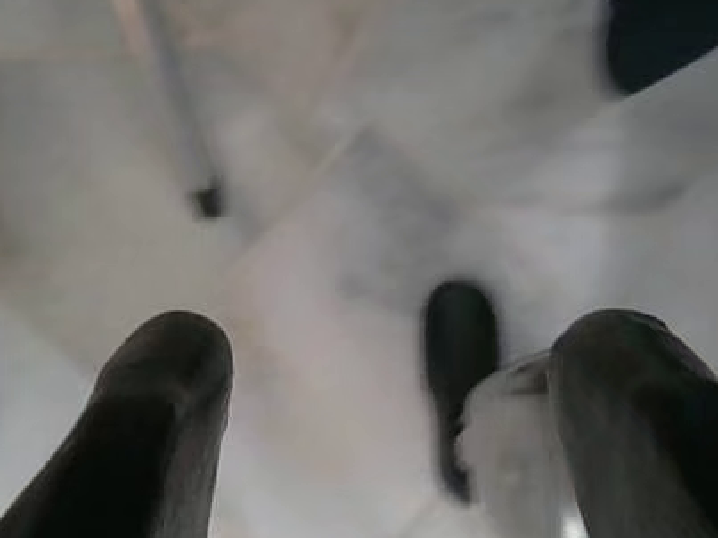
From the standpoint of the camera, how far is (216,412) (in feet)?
0.30

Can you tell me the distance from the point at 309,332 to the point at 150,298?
142mm

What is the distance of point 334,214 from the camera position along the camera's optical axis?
61.6cm

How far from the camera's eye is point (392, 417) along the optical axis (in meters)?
0.61

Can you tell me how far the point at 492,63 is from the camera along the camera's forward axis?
610 mm

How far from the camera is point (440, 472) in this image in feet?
2.00

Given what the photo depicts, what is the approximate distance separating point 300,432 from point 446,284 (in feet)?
0.59

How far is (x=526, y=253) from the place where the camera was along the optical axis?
610mm

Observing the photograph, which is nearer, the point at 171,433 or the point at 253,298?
the point at 171,433

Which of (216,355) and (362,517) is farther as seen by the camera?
(362,517)

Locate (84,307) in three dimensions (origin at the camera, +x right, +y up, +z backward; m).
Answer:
(-0.243, -0.034, -0.623)

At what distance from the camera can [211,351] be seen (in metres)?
0.09

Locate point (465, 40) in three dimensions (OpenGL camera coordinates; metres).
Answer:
(0.088, 0.189, -0.611)

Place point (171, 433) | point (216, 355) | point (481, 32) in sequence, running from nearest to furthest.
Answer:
point (171, 433)
point (216, 355)
point (481, 32)

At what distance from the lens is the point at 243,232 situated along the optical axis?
2.026 ft

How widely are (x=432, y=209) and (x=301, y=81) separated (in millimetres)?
154

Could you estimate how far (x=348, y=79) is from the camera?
614 mm

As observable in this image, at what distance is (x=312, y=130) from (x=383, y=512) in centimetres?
33.4

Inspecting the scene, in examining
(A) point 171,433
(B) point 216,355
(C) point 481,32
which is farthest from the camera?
(C) point 481,32

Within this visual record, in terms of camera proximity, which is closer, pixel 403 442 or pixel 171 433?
pixel 171 433

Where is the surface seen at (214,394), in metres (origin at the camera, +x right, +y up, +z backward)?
(-0.018, -0.016, -0.089)

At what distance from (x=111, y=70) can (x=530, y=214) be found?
0.38 m

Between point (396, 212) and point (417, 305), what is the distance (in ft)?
0.27
